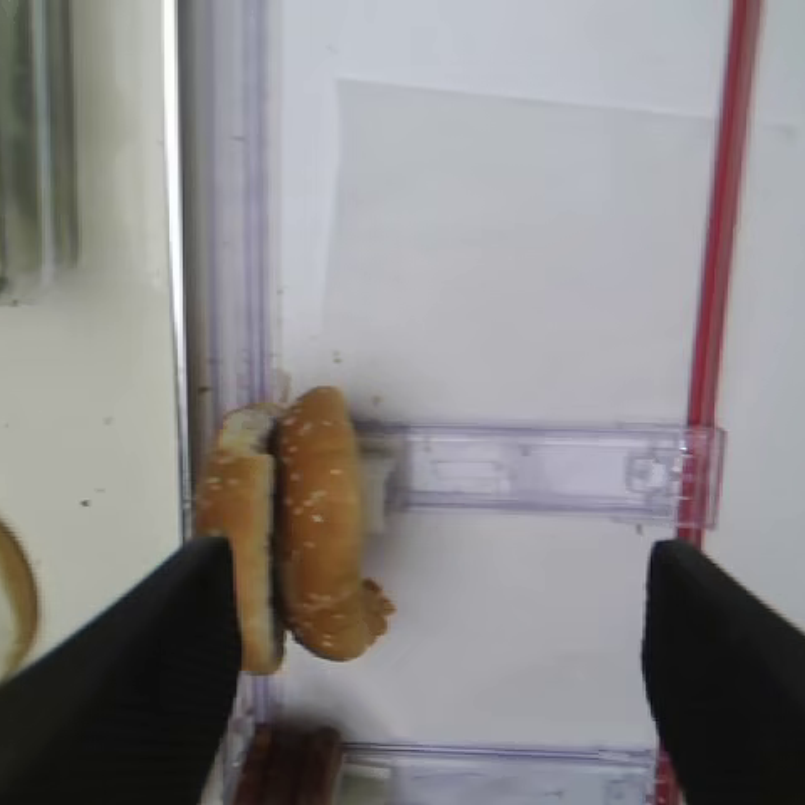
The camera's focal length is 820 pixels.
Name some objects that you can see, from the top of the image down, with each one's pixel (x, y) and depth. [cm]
white paper sheet: [493, 259]; 29.2 cm
clear plastic tray: [503, 302]; 29.5 cm
clear plastic container: [633, 473]; 30.5 cm
round bread slice: [327, 606]; 23.6 cm

